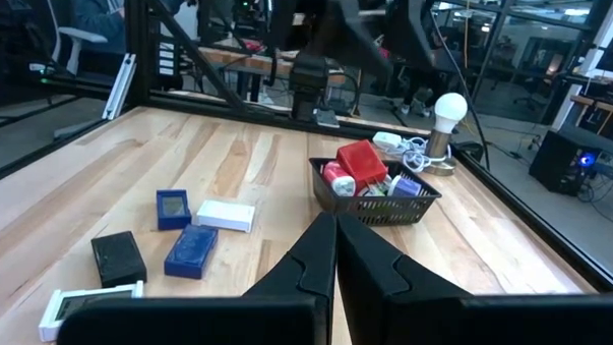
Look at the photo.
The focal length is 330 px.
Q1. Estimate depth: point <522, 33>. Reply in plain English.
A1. Its depth is about 393.5 centimetres.

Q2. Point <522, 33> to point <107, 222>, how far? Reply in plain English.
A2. About 487.3 centimetres, straight-line.

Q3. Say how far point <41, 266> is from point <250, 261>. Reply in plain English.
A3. ~18.3 centimetres

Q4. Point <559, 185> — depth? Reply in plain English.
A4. That's 296.2 centimetres.

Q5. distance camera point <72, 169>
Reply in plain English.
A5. 44.5 centimetres, roughly.

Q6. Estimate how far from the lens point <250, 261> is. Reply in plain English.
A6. Point <250, 261> sits about 34.2 centimetres away.

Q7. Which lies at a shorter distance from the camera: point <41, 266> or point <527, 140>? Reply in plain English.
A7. Point <41, 266> is closest.

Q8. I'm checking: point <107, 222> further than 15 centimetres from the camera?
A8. yep

